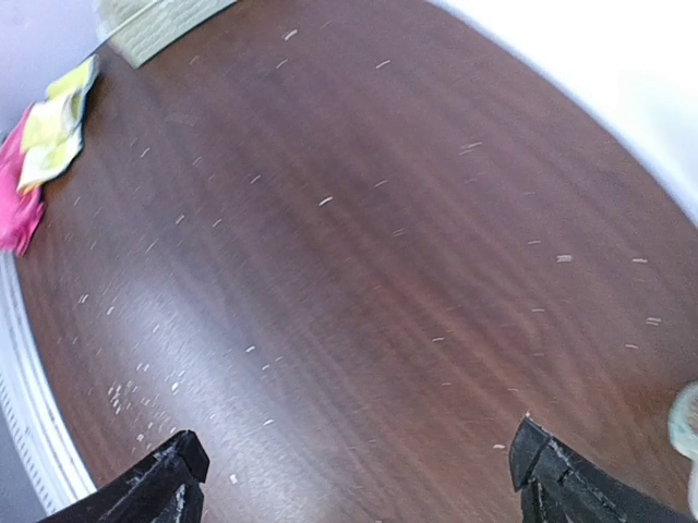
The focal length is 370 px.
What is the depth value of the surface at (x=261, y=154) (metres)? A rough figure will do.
0.37 metres

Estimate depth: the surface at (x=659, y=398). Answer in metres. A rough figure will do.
0.24 metres

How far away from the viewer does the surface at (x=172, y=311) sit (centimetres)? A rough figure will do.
33 centimetres

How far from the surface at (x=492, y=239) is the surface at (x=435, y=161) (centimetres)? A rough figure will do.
9 centimetres

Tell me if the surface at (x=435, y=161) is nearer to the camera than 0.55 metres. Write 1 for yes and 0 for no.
1

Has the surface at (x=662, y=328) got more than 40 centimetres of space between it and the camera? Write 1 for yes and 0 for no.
0

